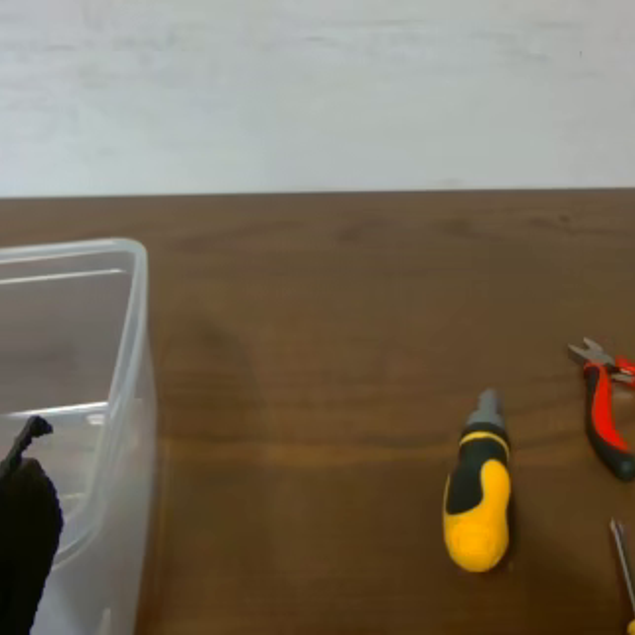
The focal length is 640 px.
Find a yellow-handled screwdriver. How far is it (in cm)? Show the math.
Pixel: (478, 484)
Edge pixels: (448, 480), (509, 480)
Size in the image = 509 - 448 = 61 px
Actual size ≈ 2.6 cm
Distance = focal length × actual size / size in the image = 640 × 2.6 / 61 = 27.3 cm
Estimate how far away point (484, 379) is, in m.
0.378
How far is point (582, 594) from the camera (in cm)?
26.0
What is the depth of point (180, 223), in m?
0.562
